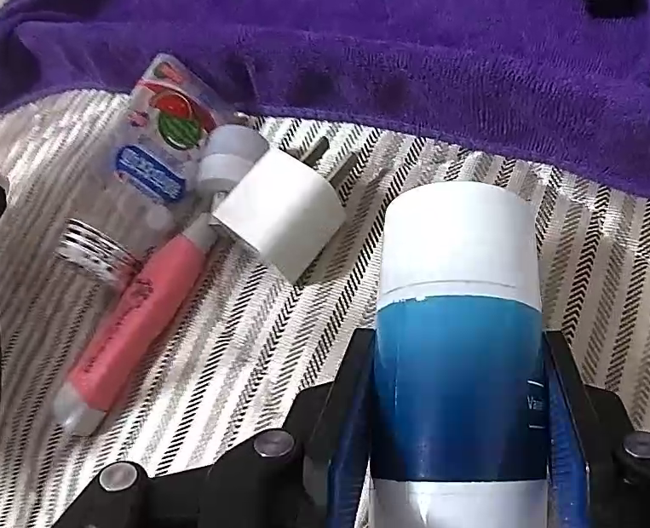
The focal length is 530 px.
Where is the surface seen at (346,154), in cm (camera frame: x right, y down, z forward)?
(0.7, -3.7, 17.8)

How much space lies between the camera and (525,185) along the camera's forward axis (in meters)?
0.153

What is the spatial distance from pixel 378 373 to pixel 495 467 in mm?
29

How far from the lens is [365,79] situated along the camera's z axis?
0.505ft

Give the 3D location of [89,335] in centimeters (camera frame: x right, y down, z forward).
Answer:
(-8.9, 2.8, 18.2)

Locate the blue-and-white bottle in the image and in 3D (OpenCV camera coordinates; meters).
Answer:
(459, 382), at (0.023, 0.022, 0.090)

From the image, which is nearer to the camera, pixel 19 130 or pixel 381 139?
pixel 381 139

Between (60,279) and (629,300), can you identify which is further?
(60,279)

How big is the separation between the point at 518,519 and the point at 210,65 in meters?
0.171

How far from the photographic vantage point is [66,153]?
23.2cm

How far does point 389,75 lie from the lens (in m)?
0.147

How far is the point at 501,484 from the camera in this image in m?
0.083

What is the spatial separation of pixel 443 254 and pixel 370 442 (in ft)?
0.130

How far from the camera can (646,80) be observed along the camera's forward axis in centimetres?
11.7

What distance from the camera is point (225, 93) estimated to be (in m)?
0.193

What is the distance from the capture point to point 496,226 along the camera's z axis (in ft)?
0.326

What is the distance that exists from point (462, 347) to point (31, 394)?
171 millimetres
